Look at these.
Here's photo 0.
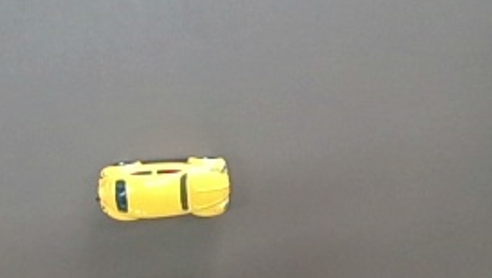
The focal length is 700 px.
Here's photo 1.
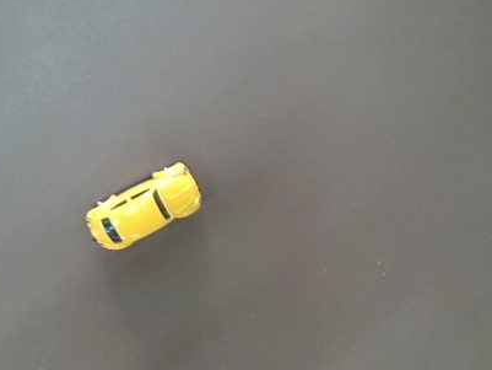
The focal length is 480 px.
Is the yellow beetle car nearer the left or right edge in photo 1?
left
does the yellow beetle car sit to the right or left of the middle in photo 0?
left
